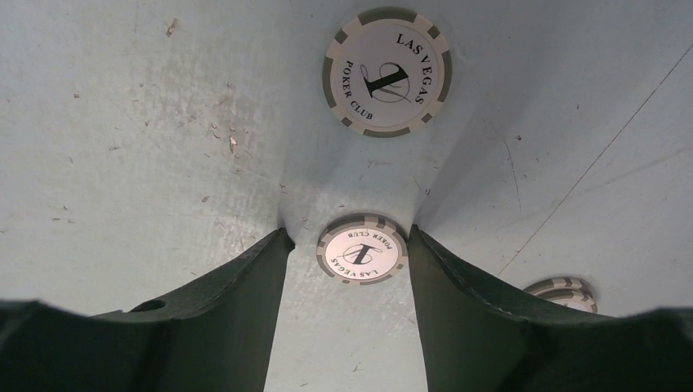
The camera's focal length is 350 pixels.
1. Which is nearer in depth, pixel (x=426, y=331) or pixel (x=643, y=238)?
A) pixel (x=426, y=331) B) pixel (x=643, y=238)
A)
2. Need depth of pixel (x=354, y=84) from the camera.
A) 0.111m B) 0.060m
A)
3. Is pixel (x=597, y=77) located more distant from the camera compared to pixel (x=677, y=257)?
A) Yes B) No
B)
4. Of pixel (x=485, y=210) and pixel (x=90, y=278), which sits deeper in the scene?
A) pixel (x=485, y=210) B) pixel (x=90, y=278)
B)
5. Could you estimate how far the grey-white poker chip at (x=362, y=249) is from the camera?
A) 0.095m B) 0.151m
B)
